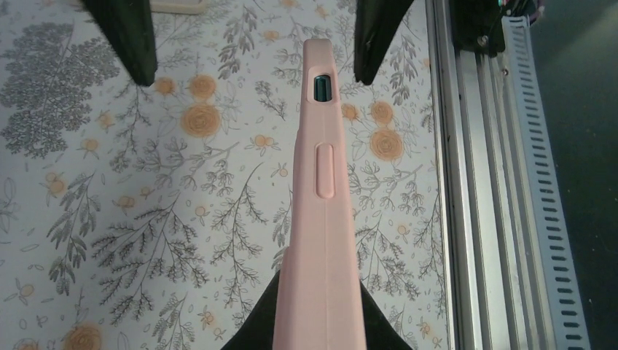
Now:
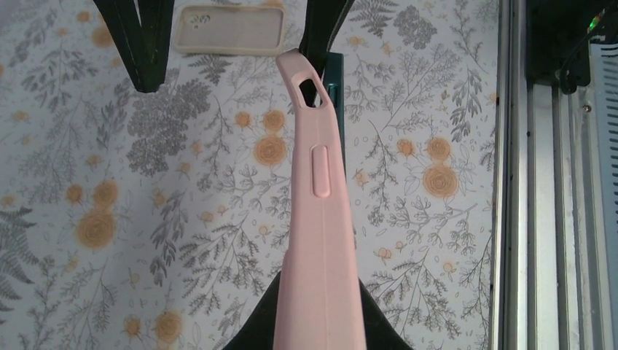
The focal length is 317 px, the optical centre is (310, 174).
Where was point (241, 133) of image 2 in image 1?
[163, 102]
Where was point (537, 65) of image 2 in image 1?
[462, 31]
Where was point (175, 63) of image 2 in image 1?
[66, 18]
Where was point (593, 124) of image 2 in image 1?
[511, 86]
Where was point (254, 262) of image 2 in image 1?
[192, 248]
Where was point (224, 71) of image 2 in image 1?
hidden
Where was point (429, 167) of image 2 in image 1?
[374, 131]
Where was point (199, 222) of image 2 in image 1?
[116, 209]
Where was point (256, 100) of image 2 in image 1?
[179, 63]
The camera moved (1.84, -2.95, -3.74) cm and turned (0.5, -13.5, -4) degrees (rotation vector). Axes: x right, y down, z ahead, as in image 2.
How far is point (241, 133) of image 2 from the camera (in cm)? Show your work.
Same point in image 1: (163, 102)
Lens distortion: small
Corrected for the turn = (163, 102) rotated by (-0.5, 13.5, 4) degrees = (251, 103)
Shift in y = 103 - 133 = -30 px
Pixels from centre = 103 - 174 = -71 px
Depth = (focal length * move down - pixels from centre * move ahead) / shift = (317 * (-2.95) - (-71) * (-3.74)) / (-30) = (-935.15 - 265.54) / (-30) = -1200.69 / (-30) = 40.0 cm
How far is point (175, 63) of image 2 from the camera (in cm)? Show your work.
Same point in image 1: (66, 18)
Lens distortion: small
Corrected for the turn = (66, 18) rotated by (-0.5, 13.5, 4) degrees = (178, 29)
Shift in y = 29 - 63 = -34 px
Pixels from centre = 29 - 174 = -145 px
Depth = (focal length * move down - pixels from centre * move ahead) / shift = (317 * (-2.95) - (-145) * (-3.74)) / (-34) = (-935.15 - 542.3) / (-34) = -1477.45 / (-34) = 43.5 cm
